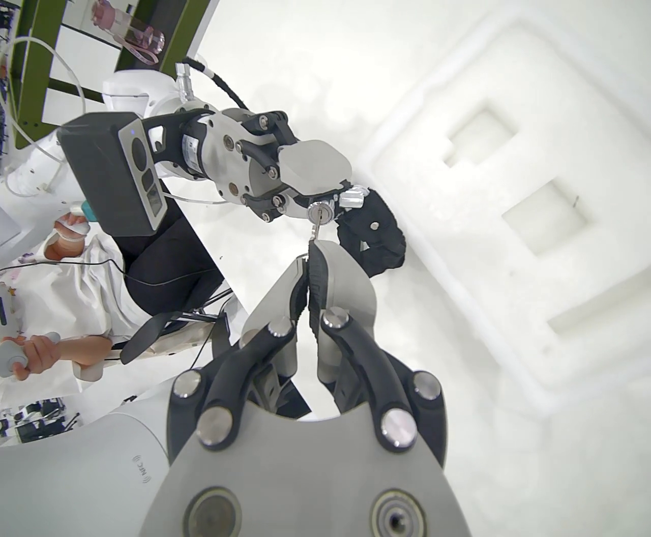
Which one's further back, the surface at (450, 93) or the surface at (105, 404)?
=> The surface at (105, 404)
Find how much deeper the surface at (218, 206) is than the surface at (409, 391) in this image.
=> About 0.38 m
How far does the surface at (474, 53) lie from the point of view of this shot?
=> About 0.19 m
Say the depth of the surface at (119, 80).
=> About 0.22 m
Distance between the surface at (409, 391) and the surface at (450, 93) please
=> About 0.26 m
Is the separation between the surface at (176, 102) and the camera under 0.4 m?
=> Yes
